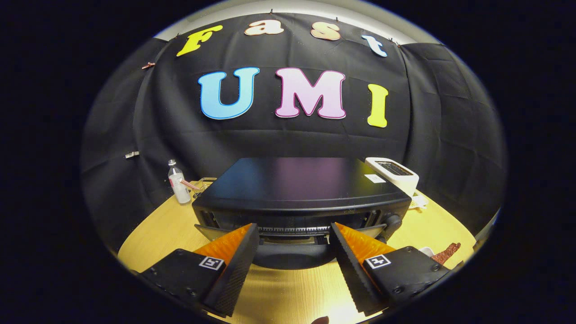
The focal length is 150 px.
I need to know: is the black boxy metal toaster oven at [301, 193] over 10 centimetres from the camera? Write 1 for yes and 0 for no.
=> 1
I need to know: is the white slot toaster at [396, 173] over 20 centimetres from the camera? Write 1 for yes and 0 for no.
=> 1
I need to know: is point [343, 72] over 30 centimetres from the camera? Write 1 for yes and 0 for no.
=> 1
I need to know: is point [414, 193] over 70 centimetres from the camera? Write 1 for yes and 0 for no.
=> 0
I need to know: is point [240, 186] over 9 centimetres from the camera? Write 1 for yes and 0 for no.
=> 1
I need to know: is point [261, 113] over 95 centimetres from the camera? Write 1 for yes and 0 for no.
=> 0
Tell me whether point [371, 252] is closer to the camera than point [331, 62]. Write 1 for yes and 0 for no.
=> 1
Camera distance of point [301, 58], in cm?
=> 56.3 centimetres
